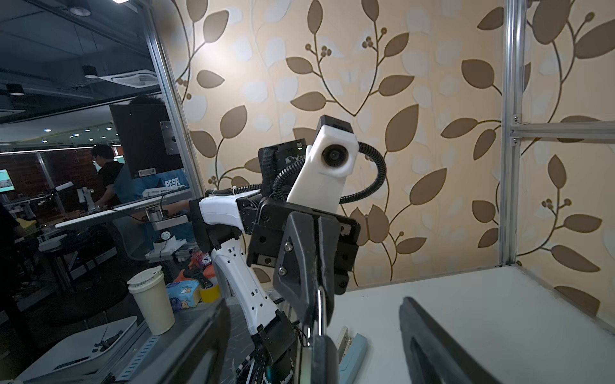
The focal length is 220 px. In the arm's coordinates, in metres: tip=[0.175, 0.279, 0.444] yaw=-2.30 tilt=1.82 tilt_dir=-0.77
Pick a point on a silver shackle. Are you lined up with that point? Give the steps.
Silver shackle: at (320, 301)
Spot straight below the gripper: (318, 343)
Gap right in the picture ≈ 0.001 m
Gap up in the picture ≈ 0.029 m
Picture right, in the arm's axes = (cos(yaw), sin(yaw)) = (cos(-2.30), sin(-2.30)) = (-0.666, -0.746)
Picture up, in the arm's axes = (-sin(yaw), cos(yaw)) = (0.746, -0.666)
Move = gap right · picture right + gap up · picture up = 0.001 · (-0.666, -0.746) + 0.029 · (0.746, -0.666) = (0.021, -0.020) m
Target = tip + move = (0.175, 0.279) + (0.021, -0.020) = (0.196, 0.259) m
Length of the move = √(0.021² + (-0.020)²) = 0.029 m
Lined up (within 0.02 m)? 0.029 ≥ 0.02, so no
